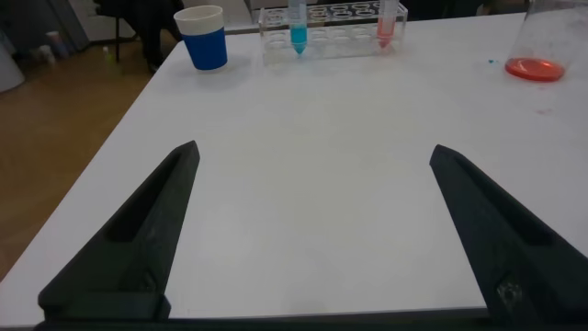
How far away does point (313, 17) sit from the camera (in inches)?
21.01

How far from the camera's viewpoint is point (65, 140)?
1.664 meters

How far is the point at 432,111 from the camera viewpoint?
1.255 ft

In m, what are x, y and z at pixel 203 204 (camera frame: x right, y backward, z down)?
(-0.084, -0.293, 0.040)

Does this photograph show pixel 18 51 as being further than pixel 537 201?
Yes

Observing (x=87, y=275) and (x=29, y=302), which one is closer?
(x=87, y=275)

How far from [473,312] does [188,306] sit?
205 mm

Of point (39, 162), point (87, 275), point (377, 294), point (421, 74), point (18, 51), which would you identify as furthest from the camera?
point (18, 51)

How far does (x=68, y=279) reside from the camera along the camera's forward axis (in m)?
0.070

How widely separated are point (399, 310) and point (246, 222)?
0.143 meters

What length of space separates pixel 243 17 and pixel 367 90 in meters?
1.818

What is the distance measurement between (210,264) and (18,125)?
227.3 cm

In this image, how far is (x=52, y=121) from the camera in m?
1.818

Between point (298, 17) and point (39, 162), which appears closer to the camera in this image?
point (298, 17)

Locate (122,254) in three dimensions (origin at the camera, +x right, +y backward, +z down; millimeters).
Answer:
(-43, -76, 23)

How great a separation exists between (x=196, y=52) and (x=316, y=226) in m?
0.368

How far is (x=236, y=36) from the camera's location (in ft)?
2.046

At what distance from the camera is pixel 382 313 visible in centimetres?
20.8

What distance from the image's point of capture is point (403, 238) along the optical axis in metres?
0.249

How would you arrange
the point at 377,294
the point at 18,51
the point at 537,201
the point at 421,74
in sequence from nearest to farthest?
1. the point at 377,294
2. the point at 537,201
3. the point at 421,74
4. the point at 18,51

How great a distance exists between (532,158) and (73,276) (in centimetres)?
39.0

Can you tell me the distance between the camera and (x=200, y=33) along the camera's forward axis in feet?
1.502

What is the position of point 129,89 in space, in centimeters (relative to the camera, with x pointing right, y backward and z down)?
(-111.5, -205.9, -52.2)
